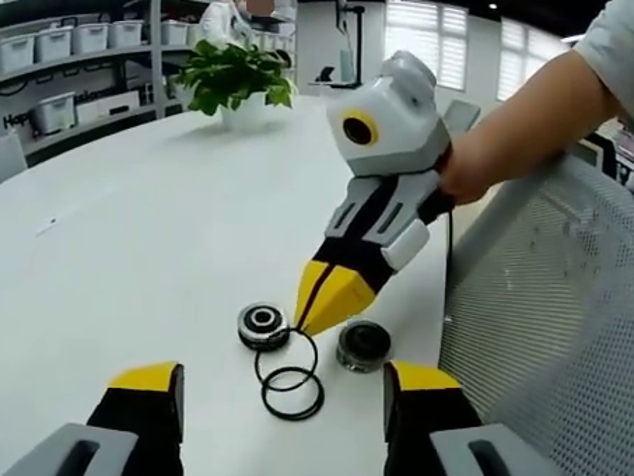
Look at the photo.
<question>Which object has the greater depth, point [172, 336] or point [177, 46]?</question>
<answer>Point [177, 46] sits farther back.</answer>
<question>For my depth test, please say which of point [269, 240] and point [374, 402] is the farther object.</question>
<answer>That would be point [269, 240].</answer>
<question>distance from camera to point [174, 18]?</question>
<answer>About 2149mm.</answer>
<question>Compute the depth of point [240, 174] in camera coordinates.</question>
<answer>Maybe 550mm.</answer>
